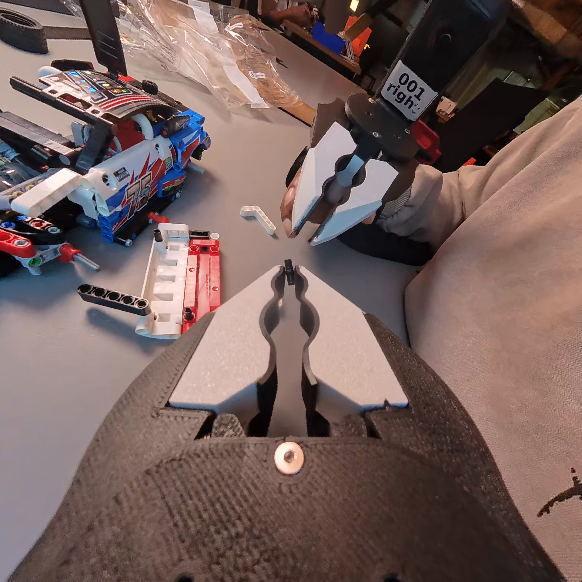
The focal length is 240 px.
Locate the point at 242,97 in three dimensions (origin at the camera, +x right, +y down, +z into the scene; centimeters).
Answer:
(-8.8, -35.0, 44.1)

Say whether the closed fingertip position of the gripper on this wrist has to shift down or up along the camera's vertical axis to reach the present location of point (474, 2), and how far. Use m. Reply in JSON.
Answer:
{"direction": "up", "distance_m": 0.149}

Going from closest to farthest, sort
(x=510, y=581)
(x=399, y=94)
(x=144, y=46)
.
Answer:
(x=510, y=581) → (x=399, y=94) → (x=144, y=46)

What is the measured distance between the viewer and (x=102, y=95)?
0.538 feet

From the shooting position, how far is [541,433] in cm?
14.7

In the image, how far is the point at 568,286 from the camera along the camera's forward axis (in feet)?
0.542

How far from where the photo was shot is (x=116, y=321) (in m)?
0.150

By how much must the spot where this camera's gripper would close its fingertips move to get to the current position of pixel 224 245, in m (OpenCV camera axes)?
(-0.062, -0.028, 0.075)

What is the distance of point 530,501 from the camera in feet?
0.458

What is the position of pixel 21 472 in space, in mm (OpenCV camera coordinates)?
(-110, 74, 100)

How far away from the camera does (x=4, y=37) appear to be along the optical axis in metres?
0.273

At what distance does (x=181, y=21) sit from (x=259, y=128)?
7.70 inches

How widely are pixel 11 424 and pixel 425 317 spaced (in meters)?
0.304

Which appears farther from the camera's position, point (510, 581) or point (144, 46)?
point (144, 46)

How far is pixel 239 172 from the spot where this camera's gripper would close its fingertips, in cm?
22.7

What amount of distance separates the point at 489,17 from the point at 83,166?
0.835 ft

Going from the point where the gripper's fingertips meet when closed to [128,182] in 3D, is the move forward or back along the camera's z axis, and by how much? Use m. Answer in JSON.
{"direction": "forward", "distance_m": 0.019}

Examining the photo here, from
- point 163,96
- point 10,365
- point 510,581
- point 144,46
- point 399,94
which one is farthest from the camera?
point 144,46

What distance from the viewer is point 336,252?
301 millimetres

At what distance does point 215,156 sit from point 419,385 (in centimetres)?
35.0

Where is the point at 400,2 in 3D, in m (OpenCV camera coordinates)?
(1.876, -4.942, 4.180)

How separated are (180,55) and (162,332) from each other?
470 millimetres

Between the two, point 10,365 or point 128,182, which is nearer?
point 10,365

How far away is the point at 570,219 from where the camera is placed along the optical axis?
7.22 inches

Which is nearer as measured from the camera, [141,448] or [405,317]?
[141,448]

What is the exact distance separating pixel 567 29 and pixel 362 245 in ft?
22.105

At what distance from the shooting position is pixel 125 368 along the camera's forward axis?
0.137 meters
